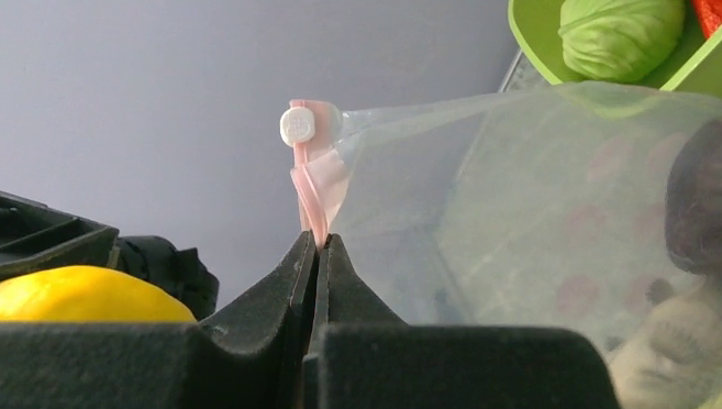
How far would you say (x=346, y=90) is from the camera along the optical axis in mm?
670

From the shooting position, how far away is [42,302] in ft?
0.53

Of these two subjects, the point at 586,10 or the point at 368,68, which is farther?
the point at 368,68

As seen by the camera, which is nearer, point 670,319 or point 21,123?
point 670,319

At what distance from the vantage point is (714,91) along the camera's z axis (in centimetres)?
33.9

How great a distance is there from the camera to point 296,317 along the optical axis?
0.272 ft

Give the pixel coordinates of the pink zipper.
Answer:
(311, 192)

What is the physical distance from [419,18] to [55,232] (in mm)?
533

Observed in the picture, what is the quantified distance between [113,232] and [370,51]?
0.48 metres

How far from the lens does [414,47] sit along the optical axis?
65.2 cm

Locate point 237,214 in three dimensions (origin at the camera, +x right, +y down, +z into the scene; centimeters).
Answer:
(-19.5, 1.6, 74.9)

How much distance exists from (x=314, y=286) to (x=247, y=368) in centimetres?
5.9

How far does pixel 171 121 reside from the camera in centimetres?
65.5

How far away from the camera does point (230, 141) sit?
68.2 centimetres

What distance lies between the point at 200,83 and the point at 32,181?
30.2cm

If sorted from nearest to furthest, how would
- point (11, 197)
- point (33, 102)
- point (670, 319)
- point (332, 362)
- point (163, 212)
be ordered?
point (332, 362), point (11, 197), point (670, 319), point (33, 102), point (163, 212)

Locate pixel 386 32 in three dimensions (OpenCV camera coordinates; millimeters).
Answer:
(34, -233, 634)

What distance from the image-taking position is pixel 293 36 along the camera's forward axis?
617mm
